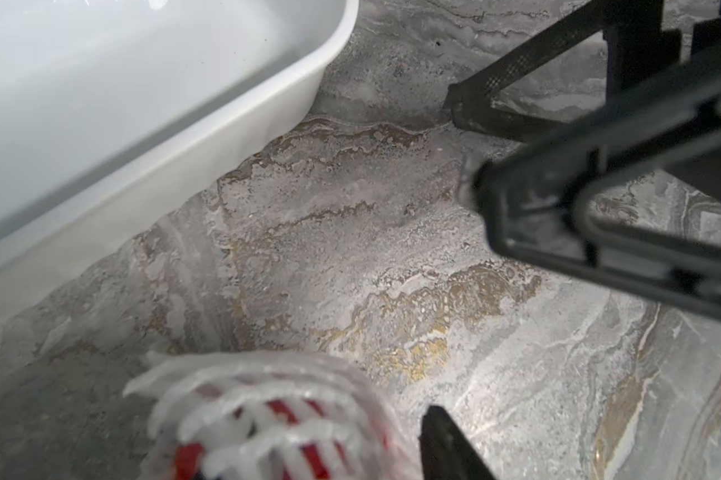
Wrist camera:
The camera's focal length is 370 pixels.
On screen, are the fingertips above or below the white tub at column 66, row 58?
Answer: In the picture, the fingertips are below the white tub at column 66, row 58.
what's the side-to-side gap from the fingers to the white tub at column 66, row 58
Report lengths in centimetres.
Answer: 13.7cm to the left or so.
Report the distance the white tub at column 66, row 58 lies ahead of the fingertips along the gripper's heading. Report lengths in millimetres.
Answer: Roughly 134mm ahead of the tips.
